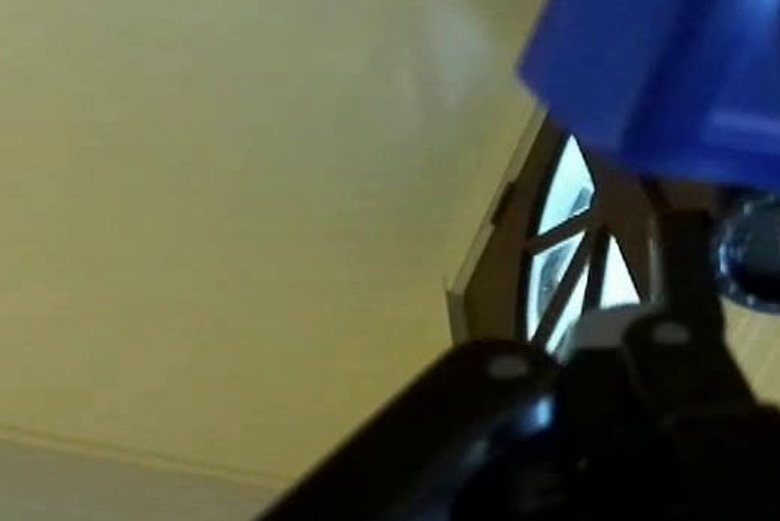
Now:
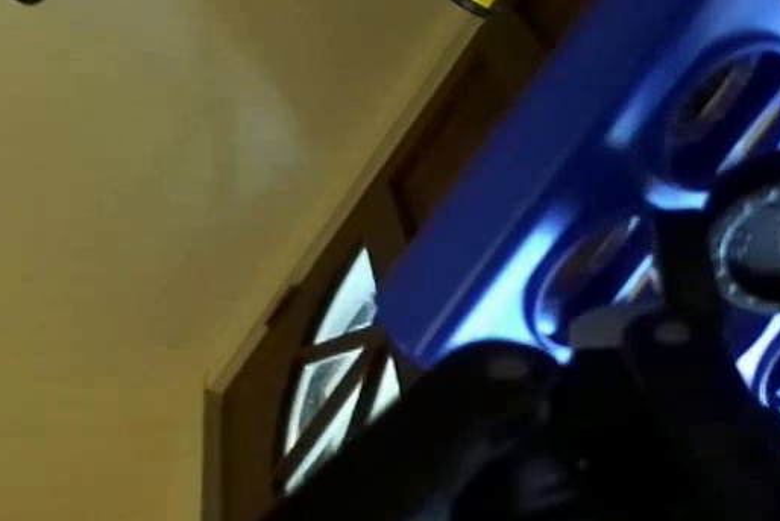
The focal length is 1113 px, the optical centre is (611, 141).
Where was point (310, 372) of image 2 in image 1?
[540, 262]
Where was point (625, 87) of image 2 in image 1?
moved
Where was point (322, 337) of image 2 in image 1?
[545, 227]
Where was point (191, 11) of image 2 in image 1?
out of view
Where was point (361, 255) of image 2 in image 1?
[570, 144]
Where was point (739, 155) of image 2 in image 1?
moved
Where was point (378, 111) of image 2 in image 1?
out of view
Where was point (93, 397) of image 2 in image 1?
[346, 310]
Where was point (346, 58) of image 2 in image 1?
out of view
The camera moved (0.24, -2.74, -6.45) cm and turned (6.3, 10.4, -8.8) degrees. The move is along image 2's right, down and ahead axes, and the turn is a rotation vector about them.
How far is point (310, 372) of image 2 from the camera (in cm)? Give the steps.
Match in image 1: (540, 262)
Lens distortion: small
Without the rotation = (540, 262) rotated by (-6.3, -10.4, 8.8) degrees = (301, 364)
Shift in x = 301 − 310 = -9 px, too small to triangulate
Depth ≈ 182.4 cm
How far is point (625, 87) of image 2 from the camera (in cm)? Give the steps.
Match in image 1: it moved, so can't triangulate
Depth ≈ 15.6 cm
